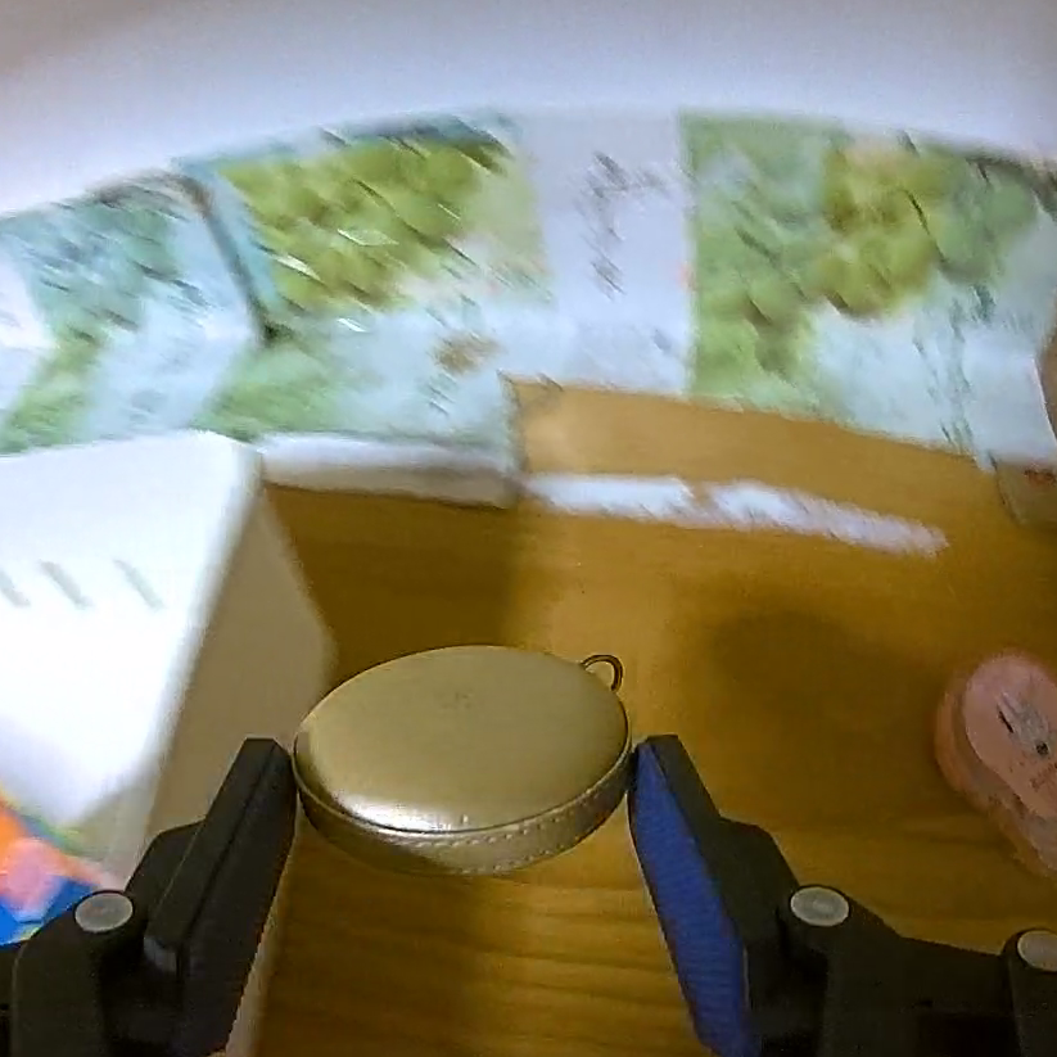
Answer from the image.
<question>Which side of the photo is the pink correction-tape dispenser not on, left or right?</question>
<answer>Left.</answer>
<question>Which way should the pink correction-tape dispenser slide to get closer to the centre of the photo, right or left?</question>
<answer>Left.</answer>
